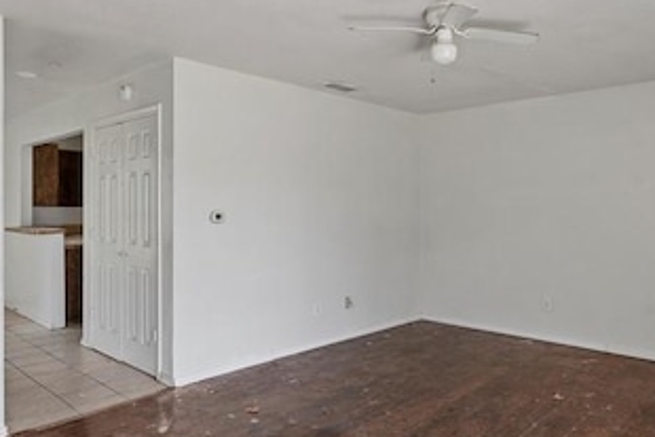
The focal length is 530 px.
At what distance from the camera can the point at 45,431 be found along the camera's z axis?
3203 millimetres

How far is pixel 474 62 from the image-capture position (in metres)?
3.71

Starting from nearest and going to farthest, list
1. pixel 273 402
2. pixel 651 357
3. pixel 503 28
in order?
pixel 503 28 → pixel 273 402 → pixel 651 357

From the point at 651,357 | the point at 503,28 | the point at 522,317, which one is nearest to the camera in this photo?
the point at 503,28

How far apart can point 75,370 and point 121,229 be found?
3.74 ft

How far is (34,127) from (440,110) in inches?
172

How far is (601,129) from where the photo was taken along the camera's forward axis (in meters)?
4.47

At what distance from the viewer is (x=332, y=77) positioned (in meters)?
4.25

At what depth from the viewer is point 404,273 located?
19.2 ft

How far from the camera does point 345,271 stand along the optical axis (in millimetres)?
5195

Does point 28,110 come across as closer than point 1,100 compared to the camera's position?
No

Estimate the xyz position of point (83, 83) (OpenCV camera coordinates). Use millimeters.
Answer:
(-2023, -1151, 4594)

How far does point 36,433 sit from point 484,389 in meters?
2.82

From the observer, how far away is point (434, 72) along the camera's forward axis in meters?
4.01

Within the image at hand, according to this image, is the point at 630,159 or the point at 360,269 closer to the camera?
the point at 630,159

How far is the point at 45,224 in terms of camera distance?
7.32 m

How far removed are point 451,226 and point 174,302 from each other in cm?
311

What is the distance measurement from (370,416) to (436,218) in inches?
118

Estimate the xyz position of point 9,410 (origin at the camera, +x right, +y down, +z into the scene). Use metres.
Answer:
(-1.97, 1.20, 3.53)

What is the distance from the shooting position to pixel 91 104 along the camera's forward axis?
189 inches

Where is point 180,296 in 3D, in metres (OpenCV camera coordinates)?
(-1.02, 0.55, 3.89)

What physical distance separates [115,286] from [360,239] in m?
2.27

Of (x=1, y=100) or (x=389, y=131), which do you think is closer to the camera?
(x=1, y=100)
